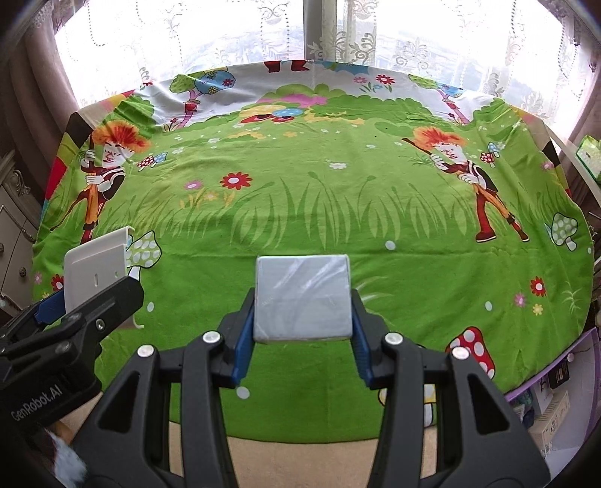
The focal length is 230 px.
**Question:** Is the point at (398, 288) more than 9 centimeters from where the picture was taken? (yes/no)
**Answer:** yes

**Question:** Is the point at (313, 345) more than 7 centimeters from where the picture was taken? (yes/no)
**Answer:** yes

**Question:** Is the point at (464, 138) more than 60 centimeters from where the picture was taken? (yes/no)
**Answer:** no

